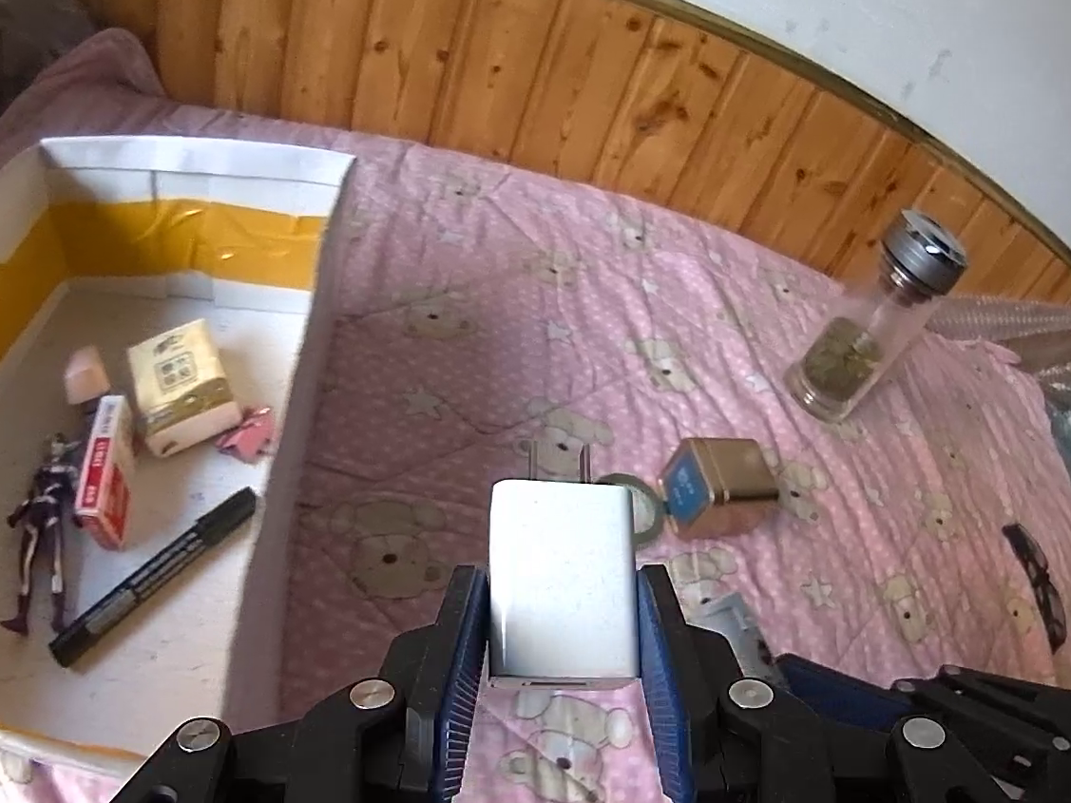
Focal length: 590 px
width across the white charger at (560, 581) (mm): 29
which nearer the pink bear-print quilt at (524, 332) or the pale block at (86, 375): pale block
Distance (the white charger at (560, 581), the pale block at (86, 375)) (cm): 27.5
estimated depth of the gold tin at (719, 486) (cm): 31.4
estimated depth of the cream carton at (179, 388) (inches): 10.4
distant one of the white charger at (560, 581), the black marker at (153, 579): black marker
